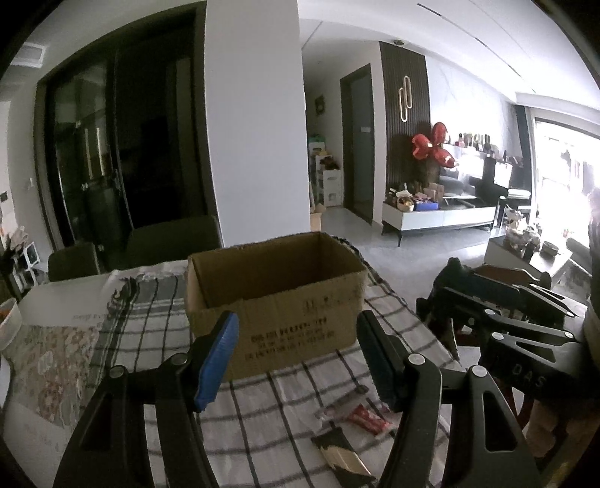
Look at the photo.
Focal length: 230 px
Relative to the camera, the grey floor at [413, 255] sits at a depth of 2092 mm.
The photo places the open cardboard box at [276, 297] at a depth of 253 mm.
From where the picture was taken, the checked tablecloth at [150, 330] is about 391 mm away.
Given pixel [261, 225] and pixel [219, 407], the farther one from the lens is pixel [261, 225].
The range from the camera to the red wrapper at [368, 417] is 224 mm.
